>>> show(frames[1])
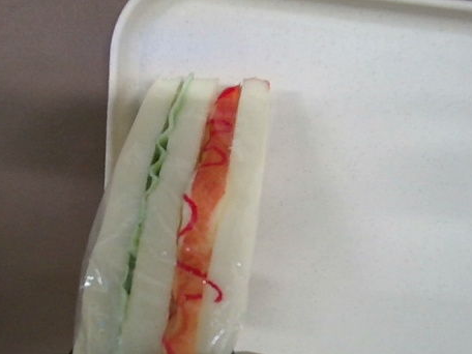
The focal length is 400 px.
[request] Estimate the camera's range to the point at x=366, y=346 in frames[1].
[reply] Around 20.9 centimetres
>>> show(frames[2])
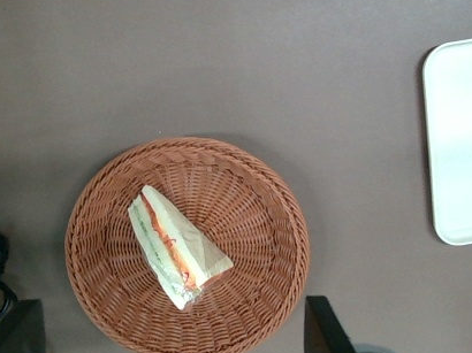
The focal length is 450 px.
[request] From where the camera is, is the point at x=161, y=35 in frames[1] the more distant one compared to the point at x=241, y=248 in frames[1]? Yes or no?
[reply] Yes
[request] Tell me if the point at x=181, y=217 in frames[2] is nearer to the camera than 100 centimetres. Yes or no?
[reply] Yes
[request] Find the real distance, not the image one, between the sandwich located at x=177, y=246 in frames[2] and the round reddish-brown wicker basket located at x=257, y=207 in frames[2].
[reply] Around 12.7 centimetres
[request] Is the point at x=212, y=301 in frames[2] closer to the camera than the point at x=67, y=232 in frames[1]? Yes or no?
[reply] No
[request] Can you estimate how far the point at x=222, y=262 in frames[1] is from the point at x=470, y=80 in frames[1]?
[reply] Around 13.7 centimetres
